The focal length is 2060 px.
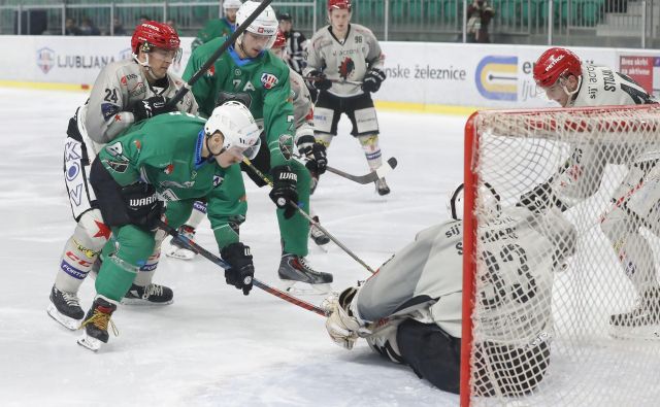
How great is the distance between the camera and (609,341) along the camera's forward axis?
18.8 ft

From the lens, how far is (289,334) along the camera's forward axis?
688 cm

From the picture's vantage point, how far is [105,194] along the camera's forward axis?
21.1 ft

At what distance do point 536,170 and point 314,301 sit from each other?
2932mm

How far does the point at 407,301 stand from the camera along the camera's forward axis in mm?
5626

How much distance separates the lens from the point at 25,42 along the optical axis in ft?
83.5

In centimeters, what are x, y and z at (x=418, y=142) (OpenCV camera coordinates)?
(68, -47, 1581)

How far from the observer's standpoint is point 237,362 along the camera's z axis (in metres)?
6.28

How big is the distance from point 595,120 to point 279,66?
3.52 m

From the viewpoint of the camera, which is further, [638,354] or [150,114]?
[150,114]

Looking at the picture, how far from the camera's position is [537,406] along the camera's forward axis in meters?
5.35

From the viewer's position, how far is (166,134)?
6.23 metres

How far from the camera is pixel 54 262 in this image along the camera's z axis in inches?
346

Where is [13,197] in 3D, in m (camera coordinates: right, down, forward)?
(-1.81, -0.04, 11.79)

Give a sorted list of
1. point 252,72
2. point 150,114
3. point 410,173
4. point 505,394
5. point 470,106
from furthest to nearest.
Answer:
point 470,106
point 410,173
point 252,72
point 150,114
point 505,394

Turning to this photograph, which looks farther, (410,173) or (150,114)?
(410,173)

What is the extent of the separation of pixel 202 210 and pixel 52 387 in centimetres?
342

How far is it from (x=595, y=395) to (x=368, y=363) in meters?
0.92

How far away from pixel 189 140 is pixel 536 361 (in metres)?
1.46

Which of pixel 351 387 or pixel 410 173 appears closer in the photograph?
pixel 351 387

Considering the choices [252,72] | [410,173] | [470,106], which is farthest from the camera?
[470,106]

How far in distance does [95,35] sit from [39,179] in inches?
482

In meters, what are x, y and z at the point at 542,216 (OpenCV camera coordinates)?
(0.53, 0.03, 5.10)
